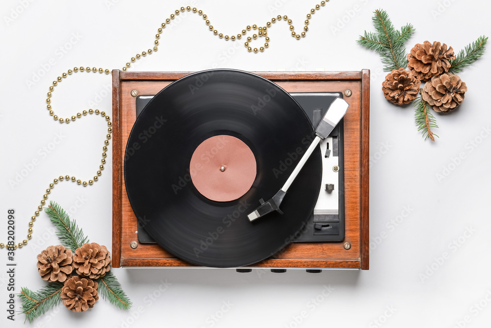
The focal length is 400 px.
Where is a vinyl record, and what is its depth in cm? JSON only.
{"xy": [174, 171], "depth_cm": 59.9}
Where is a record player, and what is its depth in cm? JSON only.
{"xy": [238, 164], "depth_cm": 59.9}
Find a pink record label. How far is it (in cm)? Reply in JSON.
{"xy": [223, 168], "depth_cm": 59.8}
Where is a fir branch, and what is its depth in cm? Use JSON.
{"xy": [388, 41], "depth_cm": 67.4}
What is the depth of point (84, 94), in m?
0.69
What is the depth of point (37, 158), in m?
0.69
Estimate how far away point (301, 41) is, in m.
0.69
